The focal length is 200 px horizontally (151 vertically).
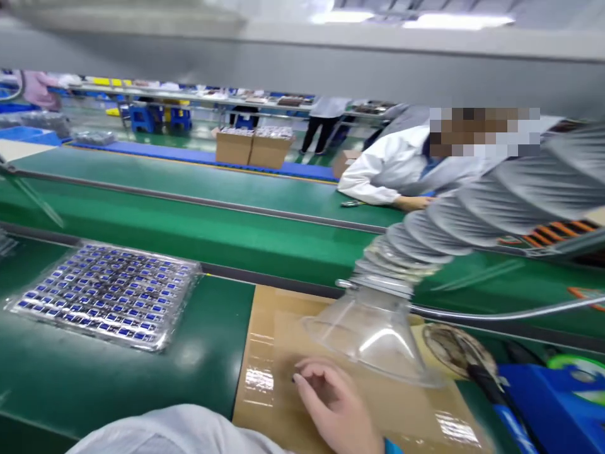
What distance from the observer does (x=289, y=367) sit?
0.38 metres

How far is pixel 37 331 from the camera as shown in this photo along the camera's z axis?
203mm

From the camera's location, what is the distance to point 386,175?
41.45 inches

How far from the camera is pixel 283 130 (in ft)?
8.11

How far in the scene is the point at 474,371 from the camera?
440 millimetres

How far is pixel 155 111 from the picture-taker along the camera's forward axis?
12.092ft

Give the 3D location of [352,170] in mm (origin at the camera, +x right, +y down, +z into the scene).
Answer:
(188, -321, 1025)

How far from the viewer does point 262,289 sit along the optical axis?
463mm

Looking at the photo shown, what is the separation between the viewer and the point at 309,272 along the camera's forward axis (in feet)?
1.85

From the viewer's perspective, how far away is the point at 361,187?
1041 millimetres
